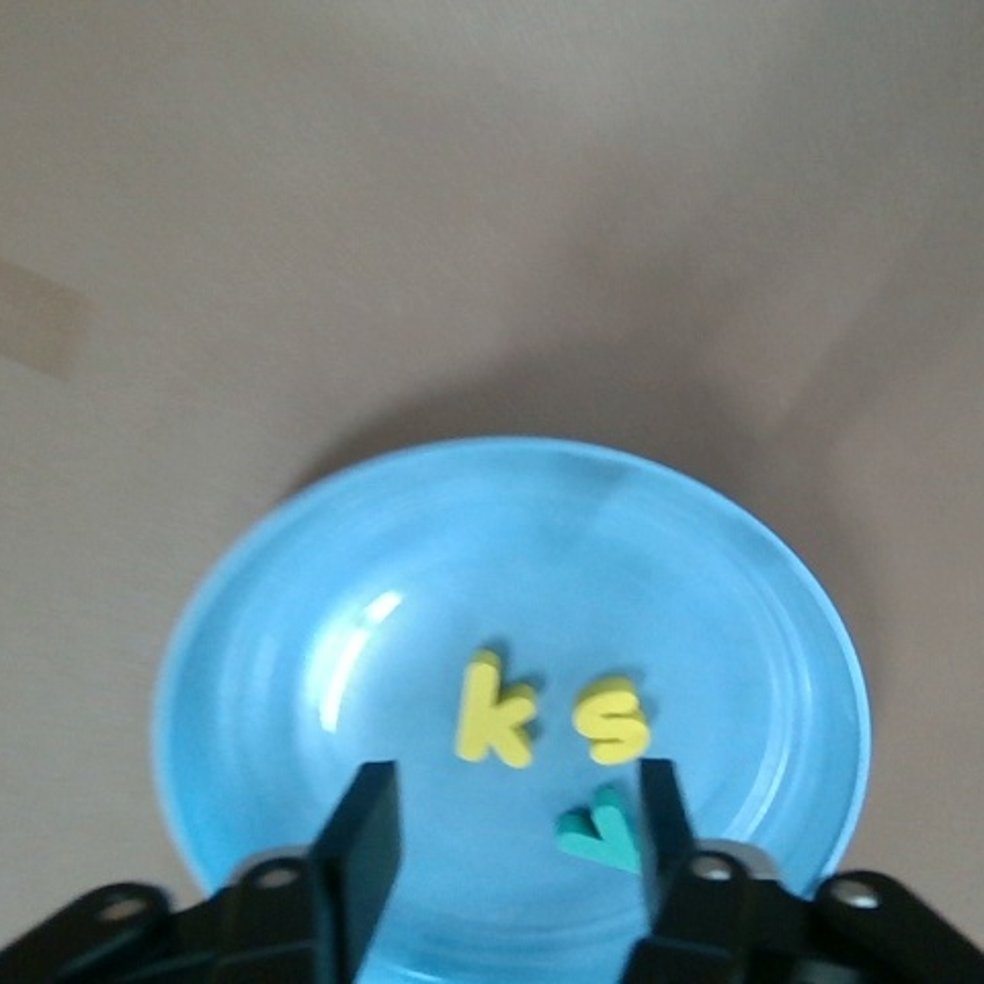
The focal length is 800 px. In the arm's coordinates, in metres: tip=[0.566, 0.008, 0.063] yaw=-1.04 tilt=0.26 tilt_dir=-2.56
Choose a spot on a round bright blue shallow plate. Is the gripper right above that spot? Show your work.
Round bright blue shallow plate: at (521, 677)
Where the gripper would land: (528, 636)
Error right in the picture ~ -0.002 m
Error up in the picture ~ -0.014 m
Picture right, in the arm's axes = (cos(yaw), sin(yaw)) = (cos(-1.04), sin(-1.04)) = (0.506, -0.862)
Picture up, in the arm's axes = (-sin(yaw), cos(yaw)) = (0.862, 0.506)
Move = error right * picture right + error up * picture up = -0.002 * (0.506, -0.862) + (-0.014) * (0.862, 0.506) = (-0.013, -0.005) m
Target = tip + move = (0.566, 0.008) + (-0.013, -0.005) = (0.553, 0.003) m
Distance to move = sqrt((-0.013)**2 + (-0.005)**2) = 0.014 m
Lined up (within 0.02 m)? 0.014 < 0.02, so yes
